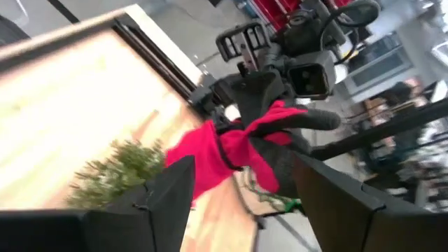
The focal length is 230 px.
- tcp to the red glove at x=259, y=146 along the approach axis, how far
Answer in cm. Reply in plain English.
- 7.7 centimetres from the fingertips.
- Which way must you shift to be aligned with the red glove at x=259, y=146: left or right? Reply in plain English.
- Going by the photo, right.
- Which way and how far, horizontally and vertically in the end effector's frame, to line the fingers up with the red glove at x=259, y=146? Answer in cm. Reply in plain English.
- Go 1.8 centimetres to the right and 2.4 centimetres down.
